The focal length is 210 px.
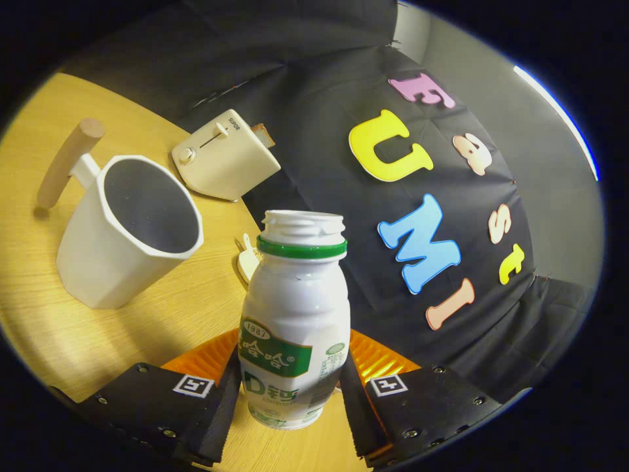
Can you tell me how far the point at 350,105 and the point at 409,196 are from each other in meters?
0.506

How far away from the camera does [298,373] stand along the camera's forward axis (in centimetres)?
8.2

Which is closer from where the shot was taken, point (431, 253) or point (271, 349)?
point (271, 349)

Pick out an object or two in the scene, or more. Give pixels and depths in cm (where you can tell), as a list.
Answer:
- wooden table (65, 328)
- white juice bottle (293, 314): 8.2 cm
- white cup (124, 229)
- wooden handle (65, 160)
- orange ribbed coaster (203, 357): 8.4 cm
- cream toaster (223, 154): 35.9 cm

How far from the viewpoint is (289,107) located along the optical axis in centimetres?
75.6

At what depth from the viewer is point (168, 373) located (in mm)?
56

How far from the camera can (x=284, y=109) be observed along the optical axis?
75.6 centimetres

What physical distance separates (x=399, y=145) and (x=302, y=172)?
1.353 ft

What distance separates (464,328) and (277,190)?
1.073 m

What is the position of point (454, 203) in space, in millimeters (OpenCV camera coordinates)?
(563, -153, 719)

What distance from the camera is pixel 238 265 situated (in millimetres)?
364

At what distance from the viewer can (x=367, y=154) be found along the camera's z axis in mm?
741

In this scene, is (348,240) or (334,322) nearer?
(334,322)

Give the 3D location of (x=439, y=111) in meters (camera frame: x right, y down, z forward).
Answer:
(0.634, -0.701, 0.741)

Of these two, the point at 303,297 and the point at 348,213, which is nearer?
the point at 303,297

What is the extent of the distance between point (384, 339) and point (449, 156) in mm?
912

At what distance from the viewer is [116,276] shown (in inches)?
2.98

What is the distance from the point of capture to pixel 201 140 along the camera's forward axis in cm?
35.7
